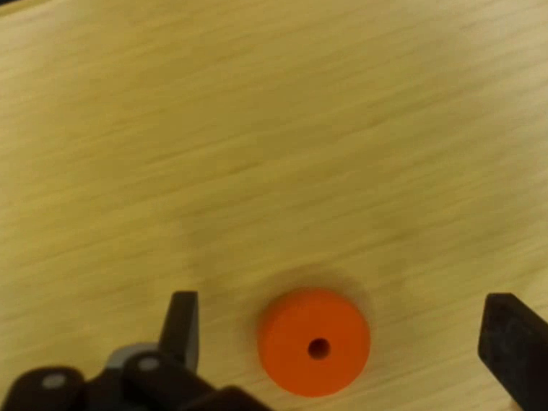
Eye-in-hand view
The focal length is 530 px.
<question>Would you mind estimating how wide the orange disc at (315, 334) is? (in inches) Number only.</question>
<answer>1.5</answer>
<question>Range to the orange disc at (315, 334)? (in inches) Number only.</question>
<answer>6.8</answer>
